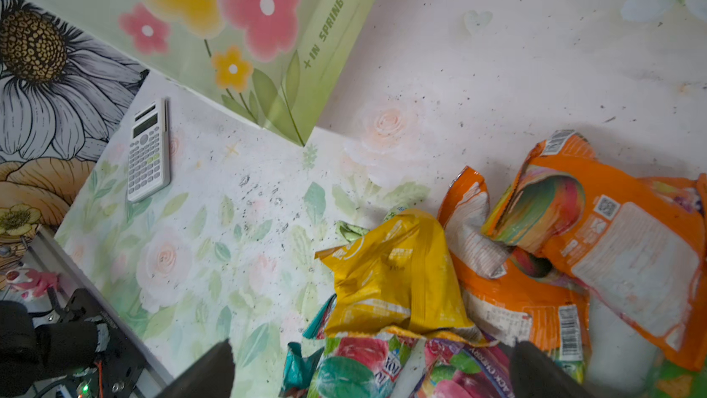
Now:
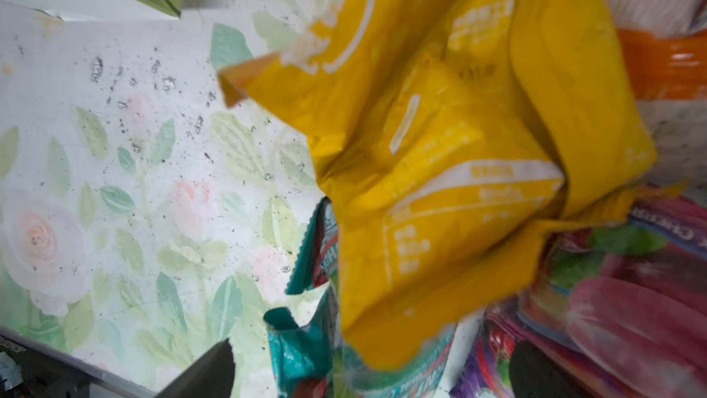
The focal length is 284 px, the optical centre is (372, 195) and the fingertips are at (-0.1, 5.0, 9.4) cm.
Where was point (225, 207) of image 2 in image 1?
[280, 279]
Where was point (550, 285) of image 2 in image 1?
[429, 378]
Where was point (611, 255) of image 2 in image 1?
[458, 370]
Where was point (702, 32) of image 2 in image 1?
[494, 278]
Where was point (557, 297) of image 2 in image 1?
[430, 386]
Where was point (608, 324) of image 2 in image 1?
out of view
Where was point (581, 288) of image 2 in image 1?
[441, 384]
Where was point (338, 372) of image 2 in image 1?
[313, 380]
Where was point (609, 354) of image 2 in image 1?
out of view
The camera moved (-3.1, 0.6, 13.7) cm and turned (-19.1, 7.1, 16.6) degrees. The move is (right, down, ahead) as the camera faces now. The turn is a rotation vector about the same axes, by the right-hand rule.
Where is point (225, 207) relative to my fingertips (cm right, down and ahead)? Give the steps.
Match in image 1: (280, 279)
Lens distortion: small, but non-square pixels can throw off triangulation
Estimated depth ≈ 20.5 cm
Right of the camera = (x - centre x) * depth / focal length = (225 - 372) * 20.5 / 284 = -10.6 cm
Down from the camera = (y - centre y) * depth / focal length = (207 - 195) * 20.5 / 284 = 0.9 cm
Offset = (right, down, depth) - fingertips = (-10.6, 0.9, 20.5) - (-0.1, 5.0, 9.4) = (-10.5, -4.1, 11.1) cm
Is that point where the fingertips would close? no
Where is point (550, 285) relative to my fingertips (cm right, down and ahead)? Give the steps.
Match in image 1: (429, 378)
Lens distortion: small
Corrected for the turn = (429, 378) rotated by (19.1, -7.1, -16.6) degrees = (418, 248)
Shift in x = 418 - 550 = -132 px
Pixels from centre = 418 - 372 = 46 px
Depth = (focal length * move right - pixels from centre * move ahead) / shift = (284 * (-3.1) - 46 * 13.7) / (-132) = (-880.4 - 630.2) / (-132) = -1510.6 / (-132) = 11.4 cm
Right of the camera ≈ 7.2 cm
Down from the camera ≈ 3.4 cm
Offset = (right, down, depth) - fingertips = (7.2, 3.4, 11.4) - (-0.1, 5.0, 9.4) = (7.3, -1.6, 2.0) cm
Is that point where the fingertips would close? no
